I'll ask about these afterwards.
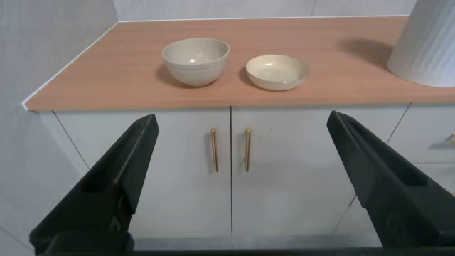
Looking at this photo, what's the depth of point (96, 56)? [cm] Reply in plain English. Seen from the camera, point (96, 56) lies at a depth of 65.3 cm.
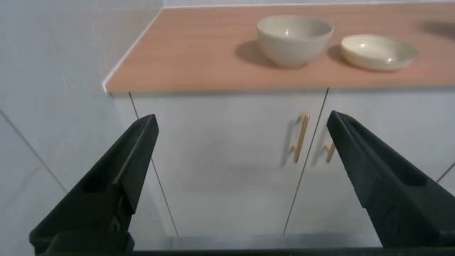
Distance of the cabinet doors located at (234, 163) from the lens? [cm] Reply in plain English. The camera sees the cabinet doors located at (234, 163) at a depth of 60.0 cm.
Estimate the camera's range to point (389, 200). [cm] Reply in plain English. The range from the camera to point (389, 200) is 7.9 cm.
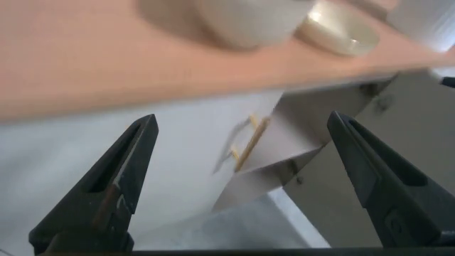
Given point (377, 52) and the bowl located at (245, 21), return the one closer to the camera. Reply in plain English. Between point (377, 52) and the bowl located at (245, 21), the one more in the foreground is the bowl located at (245, 21).
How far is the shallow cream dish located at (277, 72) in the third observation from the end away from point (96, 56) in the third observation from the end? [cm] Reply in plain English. The segment joining the shallow cream dish located at (277, 72) in the third observation from the end and point (96, 56) in the third observation from the end has a length of 51.4 cm.
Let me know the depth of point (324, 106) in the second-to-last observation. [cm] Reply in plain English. Relative to the camera, point (324, 106) in the second-to-last observation sits at a depth of 47.9 cm.
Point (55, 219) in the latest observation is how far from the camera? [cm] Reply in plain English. Relative to the camera, point (55, 219) in the latest observation sits at a depth of 6.5 cm.
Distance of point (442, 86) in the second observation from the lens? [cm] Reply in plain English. The z-distance from the camera to point (442, 86) in the second observation is 45.0 cm.
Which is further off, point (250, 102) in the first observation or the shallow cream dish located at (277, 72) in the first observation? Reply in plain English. When point (250, 102) in the first observation and the shallow cream dish located at (277, 72) in the first observation are compared by camera distance, the farther is the shallow cream dish located at (277, 72) in the first observation.
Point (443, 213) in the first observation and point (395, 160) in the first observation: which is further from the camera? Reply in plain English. Of point (443, 213) in the first observation and point (395, 160) in the first observation, the more remote from the camera is point (395, 160) in the first observation.
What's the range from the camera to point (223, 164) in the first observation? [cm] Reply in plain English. From the look of it, point (223, 164) in the first observation is 63.0 cm from the camera.
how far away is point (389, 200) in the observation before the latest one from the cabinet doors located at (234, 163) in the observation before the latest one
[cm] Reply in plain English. The vector from the cabinet doors located at (234, 163) in the observation before the latest one to point (389, 200) in the observation before the latest one has a length of 52.6 cm.
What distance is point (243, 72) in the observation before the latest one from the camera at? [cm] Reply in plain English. The camera is separated from point (243, 72) in the observation before the latest one by 45.5 cm.
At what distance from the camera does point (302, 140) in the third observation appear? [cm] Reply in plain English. Point (302, 140) in the third observation is at a depth of 76.5 cm.
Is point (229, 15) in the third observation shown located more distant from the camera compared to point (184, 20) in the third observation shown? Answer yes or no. No
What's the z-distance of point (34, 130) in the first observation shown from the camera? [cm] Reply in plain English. Point (34, 130) in the first observation shown lies at roughly 49.6 cm from the camera.
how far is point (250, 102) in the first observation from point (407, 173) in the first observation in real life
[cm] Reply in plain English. distance from point (407, 173) in the first observation to point (250, 102) in the first observation is roughly 40.0 cm
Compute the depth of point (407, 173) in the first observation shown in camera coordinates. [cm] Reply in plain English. The distance from the camera to point (407, 173) in the first observation shown comes out to 8.3 cm.
